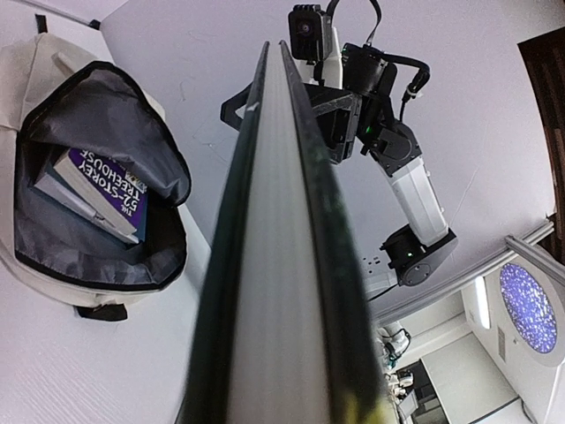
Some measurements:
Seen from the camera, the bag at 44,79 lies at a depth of 29.3 centimeters.
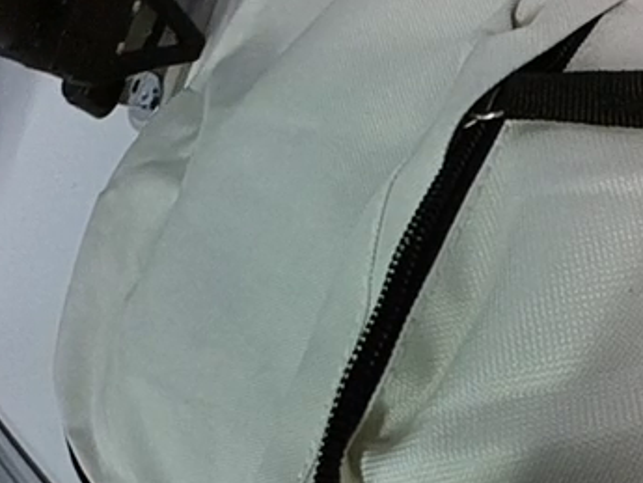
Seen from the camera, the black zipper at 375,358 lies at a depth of 11.1 centimeters.
